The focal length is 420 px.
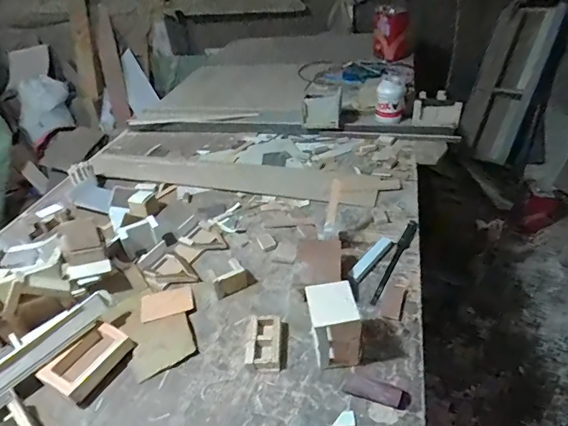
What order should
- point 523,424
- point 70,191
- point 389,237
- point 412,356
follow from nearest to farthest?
point 412,356 < point 389,237 < point 70,191 < point 523,424

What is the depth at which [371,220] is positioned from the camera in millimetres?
1166

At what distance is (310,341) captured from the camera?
838 mm

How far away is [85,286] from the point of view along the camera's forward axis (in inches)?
38.74

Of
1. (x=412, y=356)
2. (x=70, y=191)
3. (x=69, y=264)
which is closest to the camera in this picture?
(x=412, y=356)

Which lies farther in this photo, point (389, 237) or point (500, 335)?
point (500, 335)

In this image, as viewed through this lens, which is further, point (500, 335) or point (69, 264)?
point (500, 335)

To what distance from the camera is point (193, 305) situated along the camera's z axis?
950 mm

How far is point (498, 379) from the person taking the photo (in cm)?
160.3

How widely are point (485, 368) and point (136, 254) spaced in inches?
55.13

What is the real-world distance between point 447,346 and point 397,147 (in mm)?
868

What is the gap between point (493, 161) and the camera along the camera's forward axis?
2.399 m

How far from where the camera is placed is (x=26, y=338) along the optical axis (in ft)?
2.776

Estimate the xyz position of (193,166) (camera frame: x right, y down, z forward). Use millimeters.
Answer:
(-319, -167, 1477)

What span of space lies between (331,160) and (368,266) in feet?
1.747

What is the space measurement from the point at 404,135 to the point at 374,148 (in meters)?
0.112

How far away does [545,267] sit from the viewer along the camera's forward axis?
2.062 m

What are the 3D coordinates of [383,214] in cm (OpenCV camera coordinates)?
(27.6, 0.5, 115.8)

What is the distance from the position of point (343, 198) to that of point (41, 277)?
0.807m

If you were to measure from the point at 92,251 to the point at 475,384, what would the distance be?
148.1cm

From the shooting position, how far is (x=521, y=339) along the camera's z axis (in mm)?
1754

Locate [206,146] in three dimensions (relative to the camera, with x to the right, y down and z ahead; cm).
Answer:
(-30.6, -26.4, 165.4)

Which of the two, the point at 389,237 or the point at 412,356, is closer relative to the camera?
the point at 412,356
